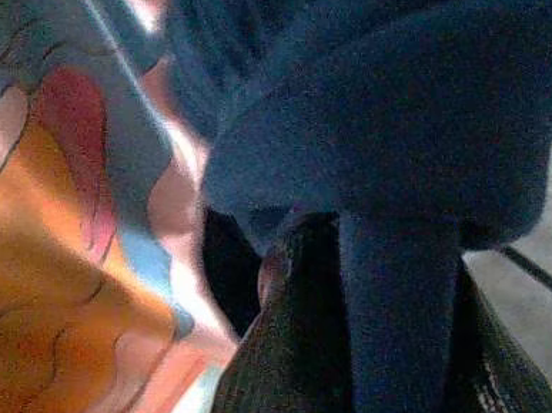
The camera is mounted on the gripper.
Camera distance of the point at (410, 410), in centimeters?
5.9 centimetres.
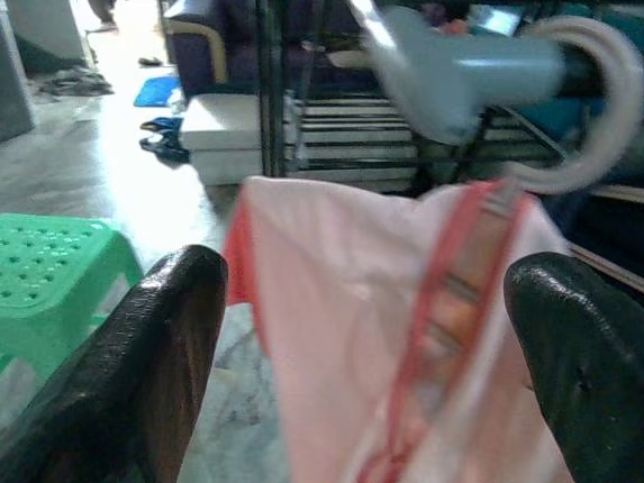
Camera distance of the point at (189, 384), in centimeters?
8.0 centimetres.
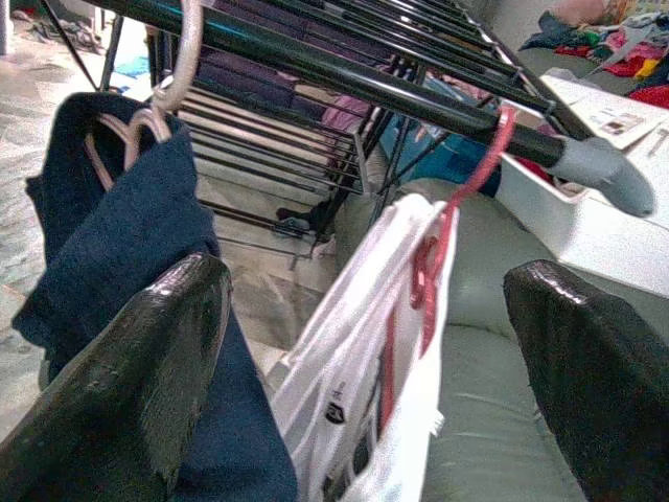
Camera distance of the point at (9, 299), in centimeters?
95.6 centimetres.
